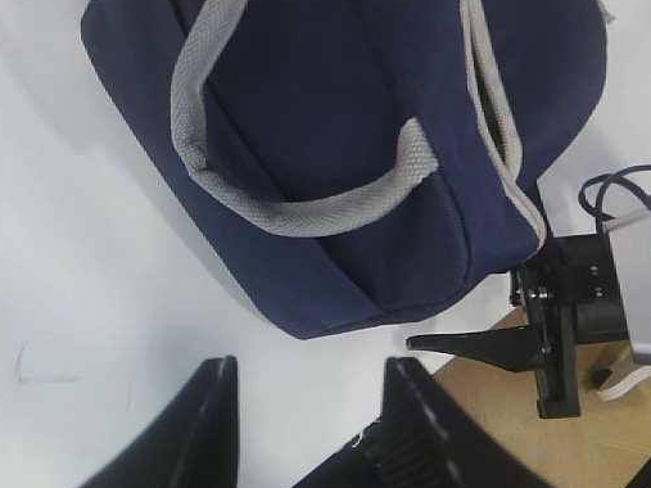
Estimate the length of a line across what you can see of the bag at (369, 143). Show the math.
Real size ≈ 23.4 cm
Edges: (140, 143), (568, 143)
Size in pixels = 568 - 140 = 428 px
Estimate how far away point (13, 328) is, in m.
0.36
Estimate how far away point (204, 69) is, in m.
0.28
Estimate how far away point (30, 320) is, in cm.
36.0
